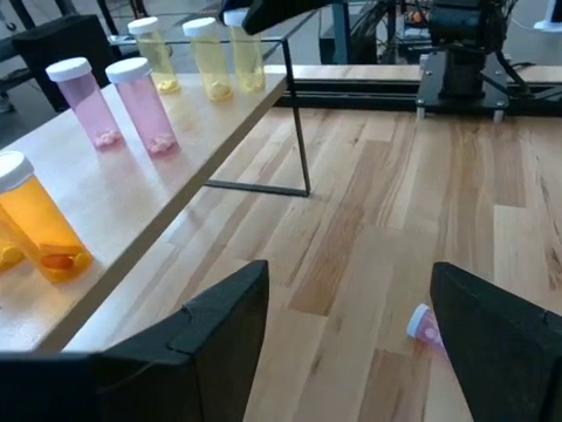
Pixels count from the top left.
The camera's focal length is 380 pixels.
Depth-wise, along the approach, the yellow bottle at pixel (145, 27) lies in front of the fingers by 10.2 in.
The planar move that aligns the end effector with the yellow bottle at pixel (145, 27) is 6.4 in left and 3.8 in up.
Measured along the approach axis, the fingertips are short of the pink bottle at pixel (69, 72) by 6.9 in.
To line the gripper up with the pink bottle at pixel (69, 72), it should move 7.2 in left and 2.3 in up.
